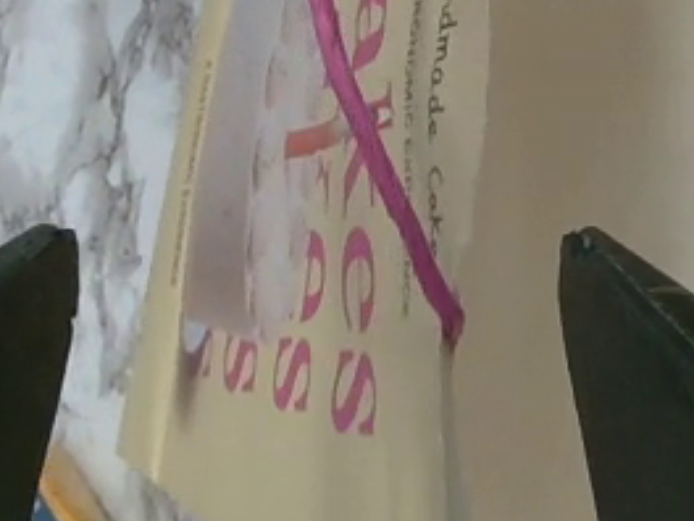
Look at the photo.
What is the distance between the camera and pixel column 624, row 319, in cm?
About 11.8 cm from the camera.

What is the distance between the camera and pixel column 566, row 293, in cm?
About 15.0 cm from the camera.

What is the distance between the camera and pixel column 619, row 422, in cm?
About 12.1 cm from the camera.

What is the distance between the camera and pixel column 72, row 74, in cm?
About 58.7 cm from the camera.

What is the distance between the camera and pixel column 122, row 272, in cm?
About 56.4 cm from the camera.

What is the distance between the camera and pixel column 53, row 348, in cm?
About 14.3 cm from the camera.

